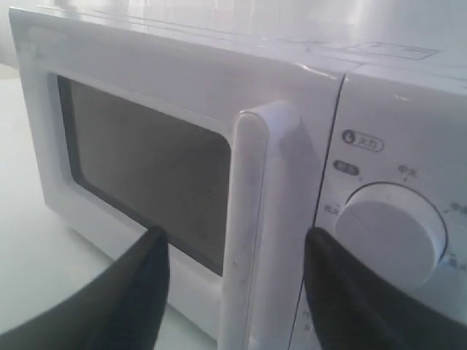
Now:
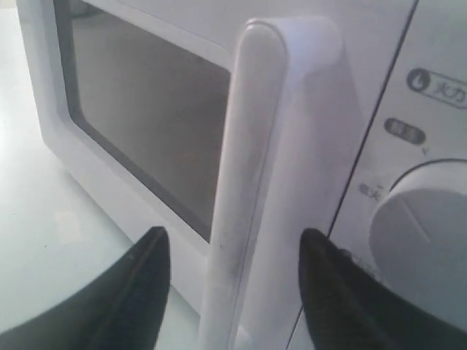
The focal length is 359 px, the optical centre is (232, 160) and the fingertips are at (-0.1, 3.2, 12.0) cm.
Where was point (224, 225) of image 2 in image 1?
[235, 246]
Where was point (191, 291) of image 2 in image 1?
[204, 319]
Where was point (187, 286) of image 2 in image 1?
[201, 315]
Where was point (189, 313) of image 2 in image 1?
[203, 340]
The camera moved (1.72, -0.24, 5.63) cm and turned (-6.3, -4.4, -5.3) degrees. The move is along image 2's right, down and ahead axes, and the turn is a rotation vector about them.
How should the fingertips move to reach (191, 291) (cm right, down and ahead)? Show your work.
Same point in image 1: (204, 319)
Lens distortion: small
Corrected for the turn = (204, 319) rotated by (6.3, 4.4, 5.3) degrees = (220, 271)
Shift in x = 220 - 191 = 29 px
Pixels from centre = 220 - 232 = -12 px
Depth = (focal length * move right - pixels from centre * move ahead) / shift = (359 * 1.72 - (-12) * 5.63) / 29 = (617.48 - (-67.56)) / 29 = 685.04 / 29 = 23.6 cm
Right of the camera = (x - centre x) * depth / focal length = (191 - 232) * 23.6 / 359 = -2.7 cm
Down from the camera = (y - centre y) * depth / focal length = (291 - 160) * 23.6 / 359 = 8.6 cm
From the fingertips = (right, down, depth) - fingertips = (-2.7, 8.6, 23.6) - (-0.1, 3.2, 12.0) = (-2.6, 5.4, 11.6) cm
Between the fingers? no
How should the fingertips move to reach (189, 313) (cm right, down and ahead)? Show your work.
Same point in image 1: (203, 340)
Lens distortion: small
Corrected for the turn = (203, 340) rotated by (6.3, 4.4, 5.3) degrees = (217, 290)
Shift in x = 217 - 189 = 28 px
Pixels from centre = 217 - 232 = -15 px
Depth = (focal length * move right - pixels from centre * move ahead) / shift = (359 * 1.72 - (-15) * 5.63) / 28 = (617.48 - (-84.45)) / 28 = 701.93 / 28 = 25.1 cm
Right of the camera = (x - centre x) * depth / focal length = (189 - 232) * 25.1 / 359 = -3.0 cm
Down from the camera = (y - centre y) * depth / focal length = (313 - 160) * 25.1 / 359 = 10.7 cm
From the fingertips = (right, down, depth) - fingertips = (-3.0, 10.7, 25.1) - (-0.1, 3.2, 12.0) = (-2.9, 7.5, 13.1) cm
Between the fingers? no
